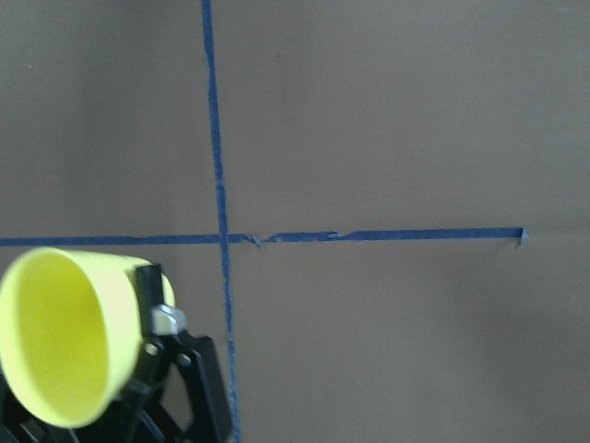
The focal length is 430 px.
- true distance the spot at pixel x=104, y=220 to the spot at pixel x=276, y=25: 28 centimetres
- the spot at pixel x=276, y=25 z-depth: 43 centimetres
- the spot at pixel x=147, y=343 z distance from camera: 24 centimetres
- the spot at pixel x=235, y=120 camera depth: 45 centimetres
- range to the spot at pixel x=387, y=77: 42 centimetres
- distance camera to the spot at pixel x=104, y=220: 49 centimetres
- the spot at pixel x=34, y=206 camera distance: 50 centimetres
